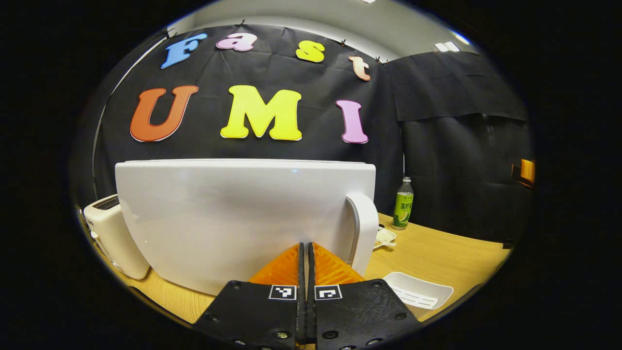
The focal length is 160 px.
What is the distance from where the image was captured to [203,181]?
0.119 meters

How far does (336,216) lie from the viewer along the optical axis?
160 millimetres

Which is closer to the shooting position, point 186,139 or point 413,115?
point 186,139

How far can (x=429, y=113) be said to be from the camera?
675mm

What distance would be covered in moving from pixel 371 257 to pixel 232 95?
30.97 inches

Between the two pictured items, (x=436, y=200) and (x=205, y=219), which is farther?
(x=436, y=200)

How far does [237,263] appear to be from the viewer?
13.4cm

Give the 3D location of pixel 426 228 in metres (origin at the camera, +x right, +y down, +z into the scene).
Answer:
(0.429, 0.212, 0.418)

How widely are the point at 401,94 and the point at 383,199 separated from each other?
0.853 metres

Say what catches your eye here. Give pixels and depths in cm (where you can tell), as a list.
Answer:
- handle [363, 233]: 13.3 cm
- white toaster [109, 238]

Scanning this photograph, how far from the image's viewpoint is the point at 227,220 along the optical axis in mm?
129

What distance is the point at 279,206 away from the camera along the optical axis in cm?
14.2

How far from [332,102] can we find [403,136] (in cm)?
53.7

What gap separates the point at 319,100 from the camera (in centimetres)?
67.5

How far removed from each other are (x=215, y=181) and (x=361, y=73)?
1114 millimetres

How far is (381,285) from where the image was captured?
0.063 m

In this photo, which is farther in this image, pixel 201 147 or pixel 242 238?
pixel 201 147

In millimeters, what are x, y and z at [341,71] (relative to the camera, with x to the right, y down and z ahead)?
(195, -721, 715)
